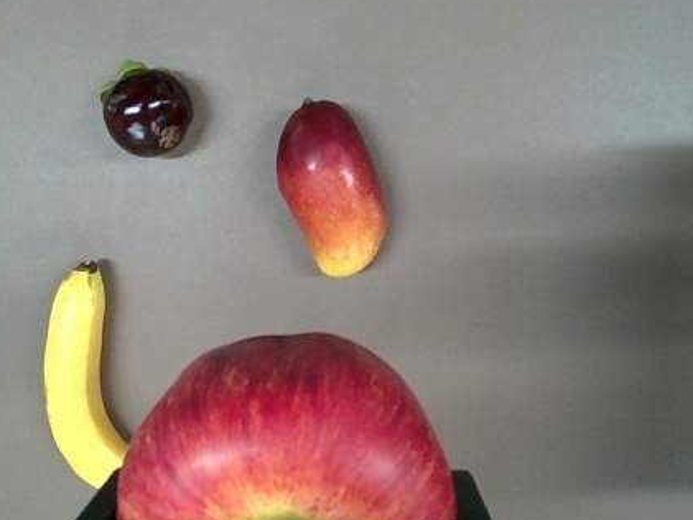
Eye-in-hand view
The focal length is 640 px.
Is the dark fruit seen at (148,111) more than 0.03 m wide, edge to edge?
Yes.

Depth check: which is nearer the camera, the apple seen at (287,512) or the dark fruit seen at (148,111)?
The apple.

Tell me the distance between the camera and the banana.
0.477 m.

Find the real distance, not the image one, between the banana seen at (89,443) and the dark fruit seen at (148,111).
0.249 m.

